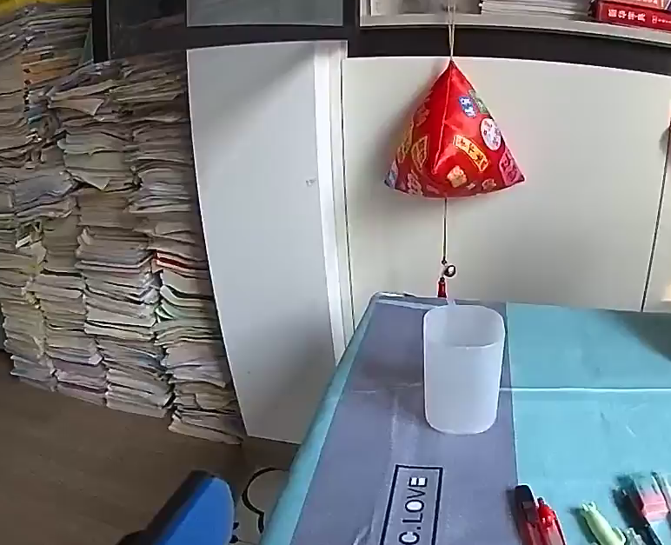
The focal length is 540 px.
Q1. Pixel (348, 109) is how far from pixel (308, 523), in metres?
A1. I'd say 0.646m.

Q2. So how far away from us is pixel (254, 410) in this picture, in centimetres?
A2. Roughly 109.7cm.

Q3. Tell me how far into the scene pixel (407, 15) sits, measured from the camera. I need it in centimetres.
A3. Maybe 76.4cm.

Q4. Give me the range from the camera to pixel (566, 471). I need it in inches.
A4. 15.2in or so.

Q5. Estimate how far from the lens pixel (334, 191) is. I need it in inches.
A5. Approximately 34.9in.

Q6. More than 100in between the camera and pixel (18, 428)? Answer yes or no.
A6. No.

